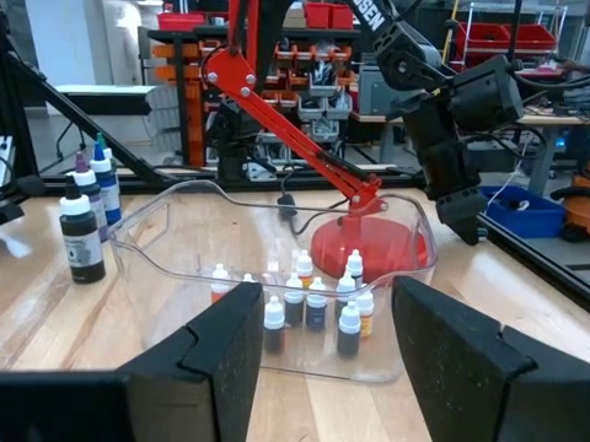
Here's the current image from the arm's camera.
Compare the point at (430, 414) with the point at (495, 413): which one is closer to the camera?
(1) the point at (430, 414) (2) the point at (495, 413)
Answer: 2
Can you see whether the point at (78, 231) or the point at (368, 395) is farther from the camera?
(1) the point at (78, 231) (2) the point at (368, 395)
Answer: 1
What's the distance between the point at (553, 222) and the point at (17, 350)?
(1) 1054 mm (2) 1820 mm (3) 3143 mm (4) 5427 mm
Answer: 3
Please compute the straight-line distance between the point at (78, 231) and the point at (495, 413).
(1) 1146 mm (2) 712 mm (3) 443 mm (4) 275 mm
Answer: 3
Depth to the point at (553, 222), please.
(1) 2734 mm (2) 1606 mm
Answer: 1
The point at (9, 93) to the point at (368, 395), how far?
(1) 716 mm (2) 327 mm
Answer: 1
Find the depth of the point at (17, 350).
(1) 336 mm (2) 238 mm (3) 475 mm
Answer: 1
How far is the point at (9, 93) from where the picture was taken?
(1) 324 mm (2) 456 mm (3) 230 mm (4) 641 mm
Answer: 4
